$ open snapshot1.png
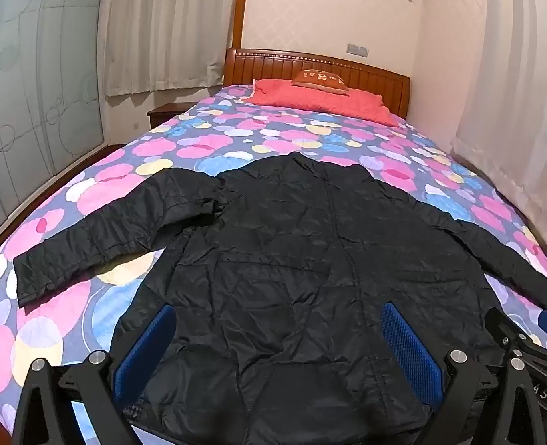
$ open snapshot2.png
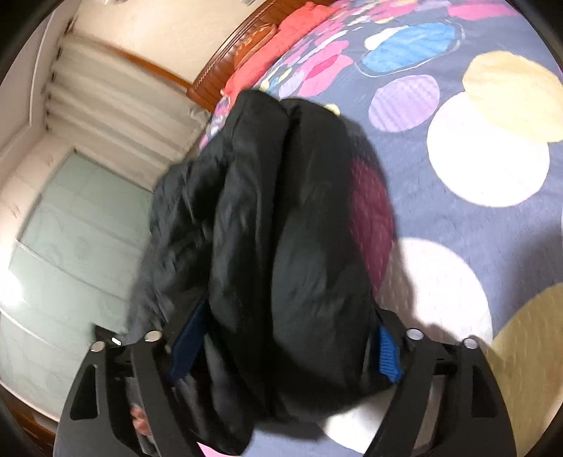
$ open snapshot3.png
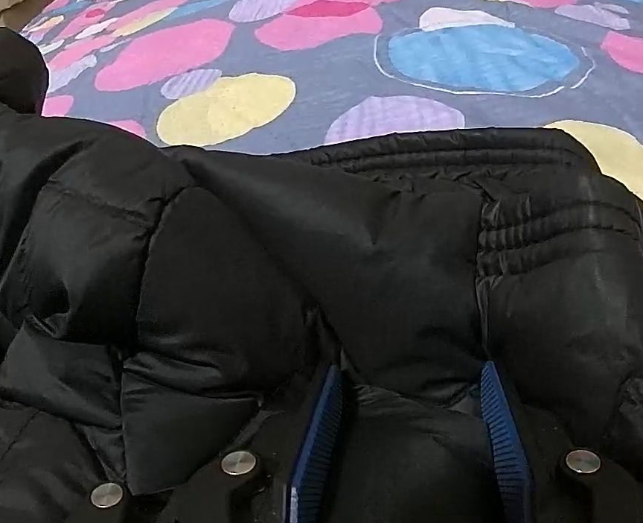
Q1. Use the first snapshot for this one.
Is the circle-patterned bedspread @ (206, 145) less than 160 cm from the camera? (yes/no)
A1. yes

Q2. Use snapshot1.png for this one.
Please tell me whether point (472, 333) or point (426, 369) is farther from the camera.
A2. It would be point (472, 333).

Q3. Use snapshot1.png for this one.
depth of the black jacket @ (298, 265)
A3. Looks like 29.8 cm.

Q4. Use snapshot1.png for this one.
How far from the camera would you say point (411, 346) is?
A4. Depth: 7.4 cm.

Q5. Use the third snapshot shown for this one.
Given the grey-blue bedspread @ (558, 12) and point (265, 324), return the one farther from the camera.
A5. The grey-blue bedspread @ (558, 12) is the farther one.

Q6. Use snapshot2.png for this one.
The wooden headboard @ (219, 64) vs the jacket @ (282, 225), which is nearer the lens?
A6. The nearer one is the jacket.

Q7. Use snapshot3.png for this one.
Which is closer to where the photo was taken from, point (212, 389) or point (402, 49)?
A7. Point (212, 389) is nearer.

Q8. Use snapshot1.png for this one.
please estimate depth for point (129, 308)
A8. Its depth is about 22.3 cm.

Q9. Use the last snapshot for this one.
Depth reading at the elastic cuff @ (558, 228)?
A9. About 9.6 cm.

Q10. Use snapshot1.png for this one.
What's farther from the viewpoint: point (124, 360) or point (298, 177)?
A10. Farther: point (298, 177)

